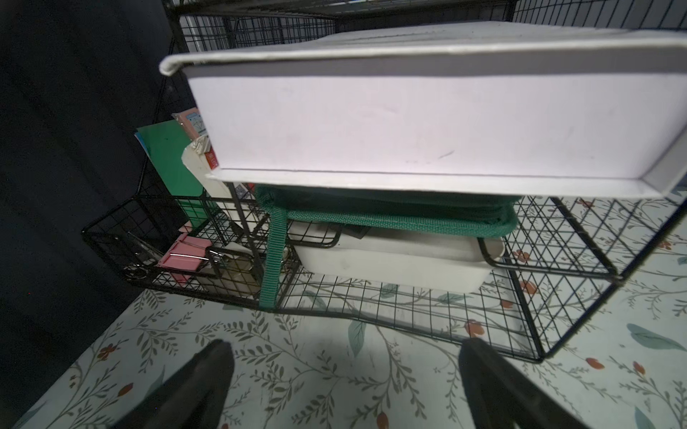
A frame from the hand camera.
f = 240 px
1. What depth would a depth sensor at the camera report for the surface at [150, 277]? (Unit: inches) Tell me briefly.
Roughly 10.4 inches.
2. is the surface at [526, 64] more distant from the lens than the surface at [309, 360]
No.
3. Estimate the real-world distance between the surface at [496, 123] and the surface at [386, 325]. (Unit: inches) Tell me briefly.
The distance is about 6.7 inches.
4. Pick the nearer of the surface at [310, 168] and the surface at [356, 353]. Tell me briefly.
Looks like the surface at [310, 168].
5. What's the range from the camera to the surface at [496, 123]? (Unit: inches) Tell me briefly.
I'd say 3.8 inches.
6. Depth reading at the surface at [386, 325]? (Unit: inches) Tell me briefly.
About 8.2 inches from the camera.
